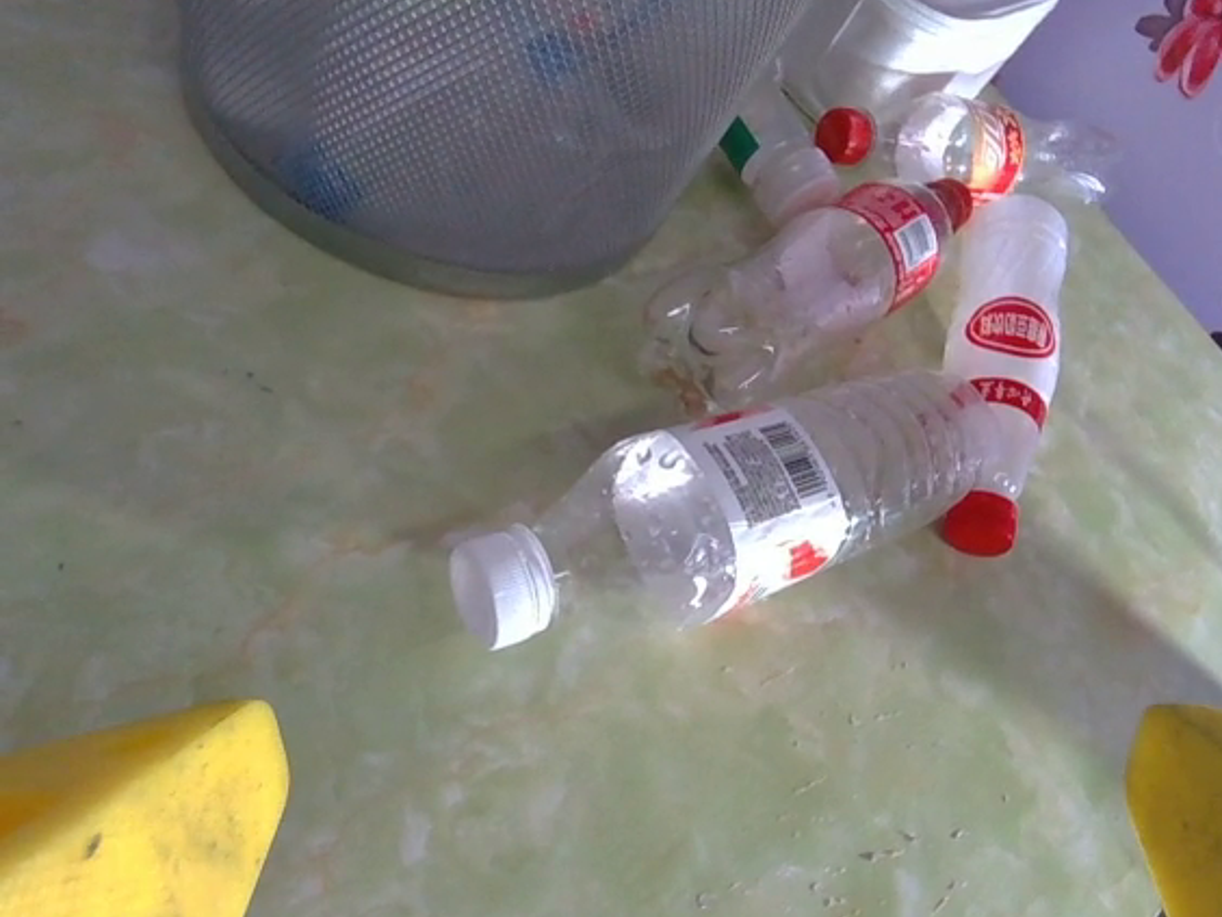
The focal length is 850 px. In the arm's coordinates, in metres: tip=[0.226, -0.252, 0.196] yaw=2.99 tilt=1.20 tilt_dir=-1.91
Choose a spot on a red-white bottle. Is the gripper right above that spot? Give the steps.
Red-white bottle: pixel (1004, 330)
Going straight down, the gripper lands at: (409, 898)
Gap right in the image ~ 0.216 m
Gap up in the image ~ 0.252 m
Image right, in the arm's axes = (cos(yaw), sin(yaw)) = (cos(2.99), sin(2.99)) = (-0.989, 0.151)
Image up, in the arm's axes = (-sin(yaw), cos(yaw)) = (-0.151, -0.989)
Move = gap right * image right + gap up * image up = 0.216 * (-0.989, 0.151) + 0.252 * (-0.151, -0.989) = (-0.252, -0.217) m
Goal = tip + move = (0.226, -0.252) + (-0.252, -0.217) = (-0.026, -0.469) m
Length of the move = sqrt((-0.252)**2 + (-0.217)**2) = 0.333 m
Lined up (within 0.02 m)? 0.333 >= 0.02, so no
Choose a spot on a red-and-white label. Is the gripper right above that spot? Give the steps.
Red-and-white label: pixel (889, 209)
Going straight down, the gripper lands at: (409, 898)
Gap right in the image ~ 0.145 m
Gap up in the image ~ 0.285 m
Image right, in the arm's axes = (cos(yaw), sin(yaw)) = (cos(2.99), sin(2.99)) = (-0.989, 0.151)
Image up, in the arm's axes = (-sin(yaw), cos(yaw)) = (-0.151, -0.989)
Move = gap right * image right + gap up * image up = 0.145 * (-0.989, 0.151) + 0.285 * (-0.151, -0.989) = (-0.186, -0.260) m
Goal = tip + move = (0.226, -0.252) + (-0.186, -0.260) = (0.040, -0.512) m
Length of the move = sqrt((-0.186)**2 + (-0.260)**2) = 0.320 m
Lined up (within 0.02 m)? 0.320 >= 0.02, so no
